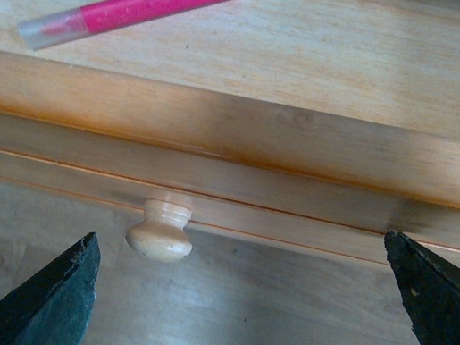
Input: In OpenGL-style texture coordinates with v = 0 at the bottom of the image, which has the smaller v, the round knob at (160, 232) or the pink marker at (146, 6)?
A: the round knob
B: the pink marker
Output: A
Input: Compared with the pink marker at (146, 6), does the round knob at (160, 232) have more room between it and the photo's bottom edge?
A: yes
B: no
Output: B
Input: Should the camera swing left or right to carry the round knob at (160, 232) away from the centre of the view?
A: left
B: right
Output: B
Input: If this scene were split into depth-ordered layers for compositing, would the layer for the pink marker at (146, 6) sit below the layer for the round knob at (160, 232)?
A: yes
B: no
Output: A
